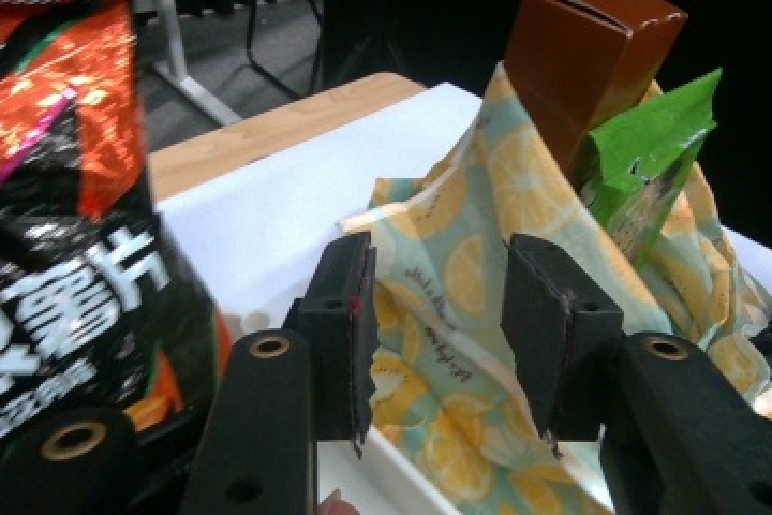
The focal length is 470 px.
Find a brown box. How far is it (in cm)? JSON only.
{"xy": [588, 52], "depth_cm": 17.3}
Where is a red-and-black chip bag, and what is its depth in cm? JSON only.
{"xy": [37, 215], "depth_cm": 12.7}
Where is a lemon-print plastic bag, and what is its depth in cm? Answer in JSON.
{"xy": [457, 267], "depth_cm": 21.4}
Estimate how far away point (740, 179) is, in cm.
102.9
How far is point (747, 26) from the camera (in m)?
0.91
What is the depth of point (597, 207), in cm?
19.9
